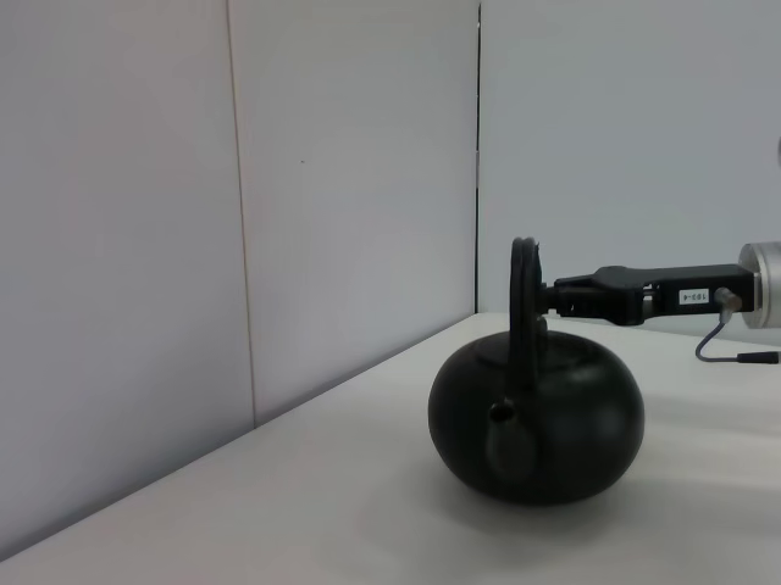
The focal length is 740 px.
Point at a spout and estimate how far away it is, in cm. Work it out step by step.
Pixel: (510, 445)
Opposite edges: (510, 402), (510, 483)
Span in pixels = 483 - 402 = 81 px
Actual span ≈ 4.7 cm
Depth = focal length * actual span / span in pixels = 740 * 4.7 / 81 = 42.9 cm
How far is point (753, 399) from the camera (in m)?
0.643
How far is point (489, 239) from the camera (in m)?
0.935
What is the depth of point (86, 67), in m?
0.456
